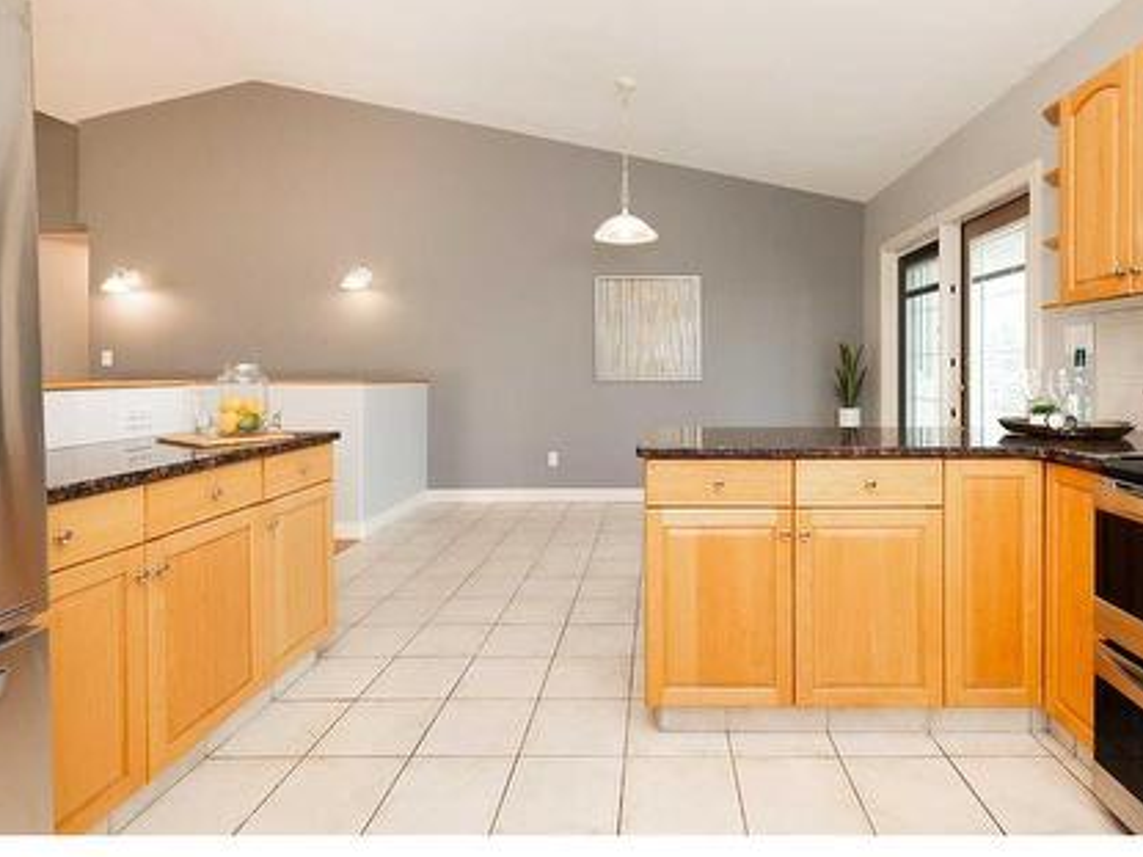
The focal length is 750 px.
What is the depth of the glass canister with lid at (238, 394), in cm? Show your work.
Endpoints: (242, 361), (242, 437)
True size ≈ 26.9 cm
Size in the image = 437 − 361 = 76 px
Depth = focal length × true size / size in the image = 750 × 26.9 / 76 = 265.5 cm
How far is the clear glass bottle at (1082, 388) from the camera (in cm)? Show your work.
Endpoints: (1081, 345), (1080, 423)
True size ≈ 30.9 cm
Size in the image = √((1081 − 1080)² + (423 − 345)²) = 78 px
Depth = focal length × true size / size in the image = 750 × 30.9 / 78 = 297.1 cm
